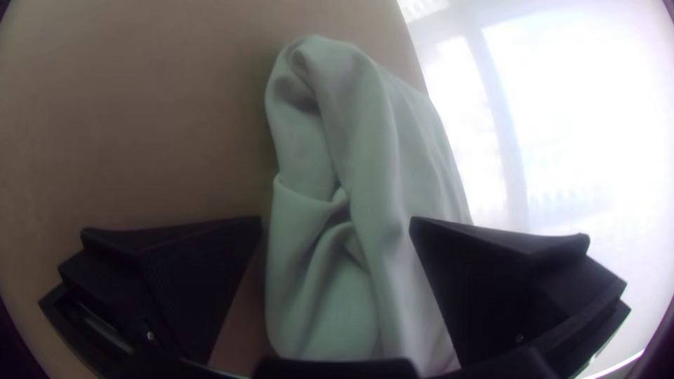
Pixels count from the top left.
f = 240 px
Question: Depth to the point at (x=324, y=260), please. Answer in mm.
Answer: 99 mm

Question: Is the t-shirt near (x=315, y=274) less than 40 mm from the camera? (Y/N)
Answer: N

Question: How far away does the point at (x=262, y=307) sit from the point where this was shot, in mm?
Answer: 104 mm

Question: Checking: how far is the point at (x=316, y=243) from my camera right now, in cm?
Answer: 10.4 cm

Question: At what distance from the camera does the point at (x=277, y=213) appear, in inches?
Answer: 4.4 in

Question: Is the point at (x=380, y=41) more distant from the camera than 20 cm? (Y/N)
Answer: Y

